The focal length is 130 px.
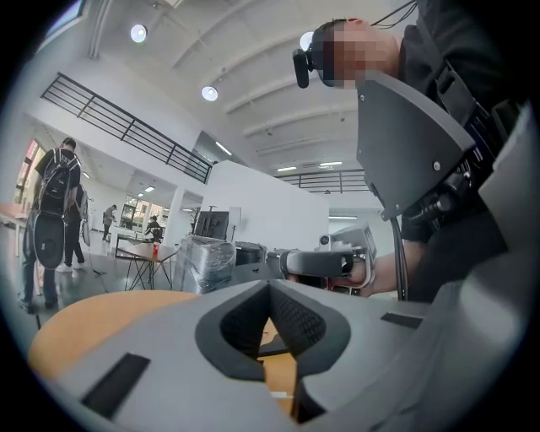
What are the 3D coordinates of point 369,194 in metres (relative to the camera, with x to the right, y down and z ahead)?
(3.524, -0.635, 3.751)

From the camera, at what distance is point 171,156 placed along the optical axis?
380.6cm

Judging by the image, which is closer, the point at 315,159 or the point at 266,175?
the point at 266,175

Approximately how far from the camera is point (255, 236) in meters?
3.346

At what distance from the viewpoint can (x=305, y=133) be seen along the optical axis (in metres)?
6.199

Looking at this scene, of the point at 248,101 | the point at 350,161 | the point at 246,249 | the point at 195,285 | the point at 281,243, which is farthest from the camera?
the point at 350,161

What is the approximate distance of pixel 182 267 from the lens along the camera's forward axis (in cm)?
139.9

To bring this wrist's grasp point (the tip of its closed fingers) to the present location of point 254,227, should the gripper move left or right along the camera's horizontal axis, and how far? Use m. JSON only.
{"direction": "left", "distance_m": 0.421}

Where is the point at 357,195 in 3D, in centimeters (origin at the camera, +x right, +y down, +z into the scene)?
(310.1, -61.0, 394.2)

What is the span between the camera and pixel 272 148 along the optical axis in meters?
7.511

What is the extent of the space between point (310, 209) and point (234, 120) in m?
6.551

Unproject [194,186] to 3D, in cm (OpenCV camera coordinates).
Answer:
(-296.0, -101.6, 454.0)

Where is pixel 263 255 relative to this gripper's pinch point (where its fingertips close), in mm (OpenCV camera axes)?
(-118, 759, 2223)

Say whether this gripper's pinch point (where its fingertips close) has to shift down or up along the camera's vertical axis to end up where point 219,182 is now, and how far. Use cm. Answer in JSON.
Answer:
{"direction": "up", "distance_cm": 119.9}

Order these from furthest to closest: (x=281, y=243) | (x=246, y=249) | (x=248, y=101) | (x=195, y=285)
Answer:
(x=248, y=101), (x=281, y=243), (x=246, y=249), (x=195, y=285)

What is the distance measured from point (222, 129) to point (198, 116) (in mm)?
1399

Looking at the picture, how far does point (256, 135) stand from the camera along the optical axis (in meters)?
6.900

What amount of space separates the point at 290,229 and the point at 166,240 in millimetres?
4196

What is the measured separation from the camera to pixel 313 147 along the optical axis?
695.8cm

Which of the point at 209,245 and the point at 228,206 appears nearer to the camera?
the point at 209,245

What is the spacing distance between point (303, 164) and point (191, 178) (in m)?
6.888

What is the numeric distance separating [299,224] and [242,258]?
1.523 meters

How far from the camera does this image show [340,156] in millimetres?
7024

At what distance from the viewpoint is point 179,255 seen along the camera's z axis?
1506mm

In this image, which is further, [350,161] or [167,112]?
[350,161]

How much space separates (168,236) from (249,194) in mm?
3254

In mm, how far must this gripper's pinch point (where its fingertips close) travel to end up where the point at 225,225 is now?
3438
